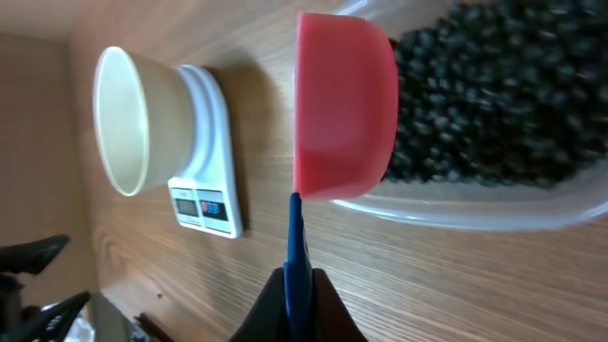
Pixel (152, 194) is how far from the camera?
0.576 m

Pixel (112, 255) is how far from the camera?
0.827 m

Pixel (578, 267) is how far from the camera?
0.170 m

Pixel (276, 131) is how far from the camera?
0.322 m

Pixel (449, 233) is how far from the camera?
0.216 m

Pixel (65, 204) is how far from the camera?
0.928 m

